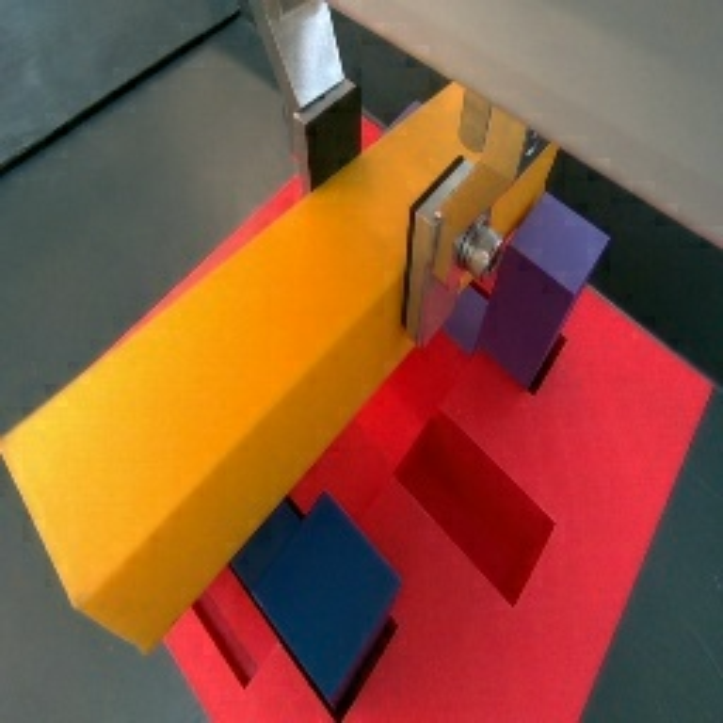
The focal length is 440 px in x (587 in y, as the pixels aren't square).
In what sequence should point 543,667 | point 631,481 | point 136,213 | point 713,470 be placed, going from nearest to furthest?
point 543,667 → point 631,481 → point 713,470 → point 136,213

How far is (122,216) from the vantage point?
32.7cm

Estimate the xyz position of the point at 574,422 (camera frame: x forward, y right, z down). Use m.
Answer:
(0.204, 0.103, 0.021)

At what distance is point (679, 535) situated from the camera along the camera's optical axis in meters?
0.238

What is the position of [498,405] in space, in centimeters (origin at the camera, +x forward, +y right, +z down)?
(20.7, 6.8, 1.6)

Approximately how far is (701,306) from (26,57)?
499 mm

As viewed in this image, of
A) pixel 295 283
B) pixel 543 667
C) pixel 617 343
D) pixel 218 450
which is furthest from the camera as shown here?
pixel 617 343

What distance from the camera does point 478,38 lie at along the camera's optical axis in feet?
0.207

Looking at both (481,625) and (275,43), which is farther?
(481,625)

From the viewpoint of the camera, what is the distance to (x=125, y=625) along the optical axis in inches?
3.69

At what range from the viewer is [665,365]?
0.216 meters

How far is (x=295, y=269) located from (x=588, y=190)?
236mm

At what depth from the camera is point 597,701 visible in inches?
8.14

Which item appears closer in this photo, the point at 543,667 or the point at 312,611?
the point at 312,611

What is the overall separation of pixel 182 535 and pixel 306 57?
0.321 feet

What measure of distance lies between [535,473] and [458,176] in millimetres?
121

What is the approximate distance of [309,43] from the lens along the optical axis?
0.395 ft

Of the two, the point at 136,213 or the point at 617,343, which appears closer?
the point at 617,343

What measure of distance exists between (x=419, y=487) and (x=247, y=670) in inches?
4.19

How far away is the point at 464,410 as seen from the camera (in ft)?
0.673

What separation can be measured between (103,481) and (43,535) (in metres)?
0.012

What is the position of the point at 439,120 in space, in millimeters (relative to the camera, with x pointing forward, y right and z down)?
(157, 31, -65)

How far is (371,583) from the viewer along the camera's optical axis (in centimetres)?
12.3
